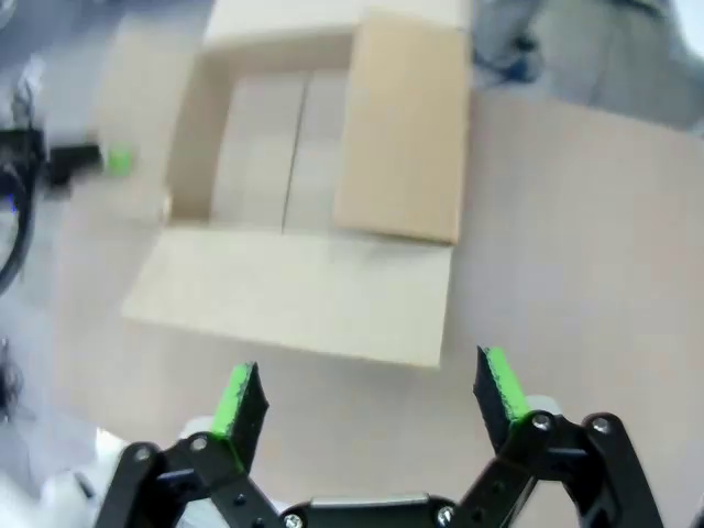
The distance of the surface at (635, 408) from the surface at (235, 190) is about 61.4 cm.
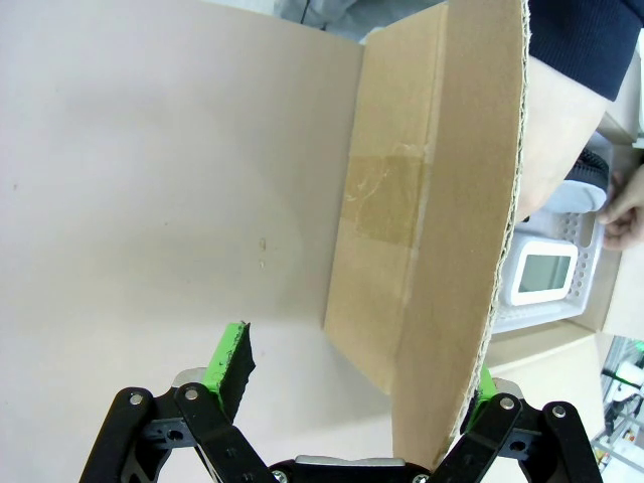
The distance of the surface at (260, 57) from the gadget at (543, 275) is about 34.9 cm.
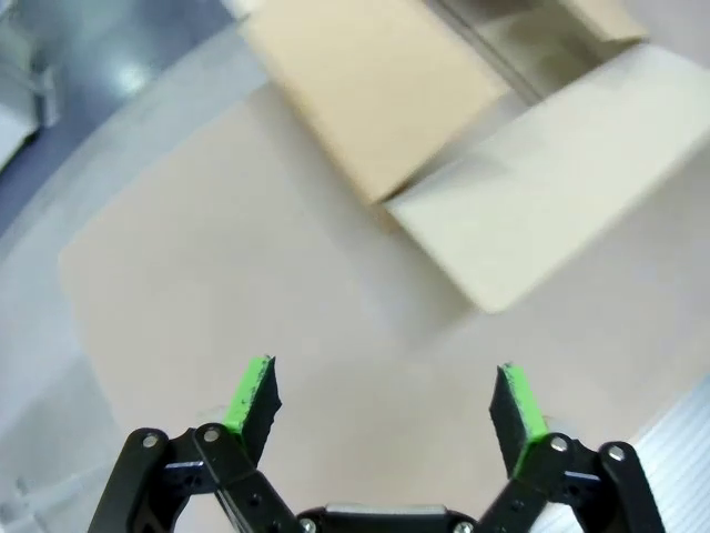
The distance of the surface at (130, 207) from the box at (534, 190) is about 44.7 cm.
